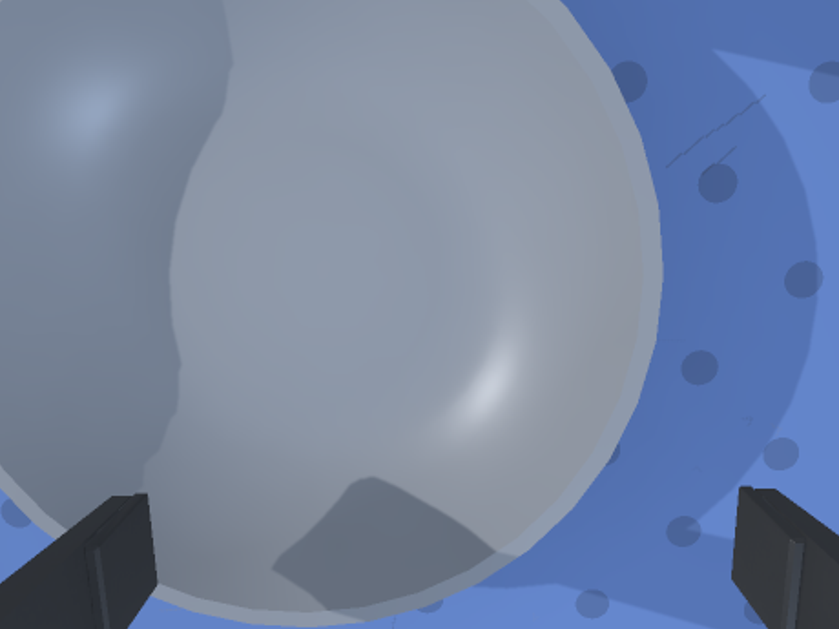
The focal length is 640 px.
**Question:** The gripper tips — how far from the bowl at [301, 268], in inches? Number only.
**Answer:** 2.2

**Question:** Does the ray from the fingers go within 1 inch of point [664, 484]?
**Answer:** Nope.

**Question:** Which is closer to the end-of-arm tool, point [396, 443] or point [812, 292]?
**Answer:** point [396, 443]

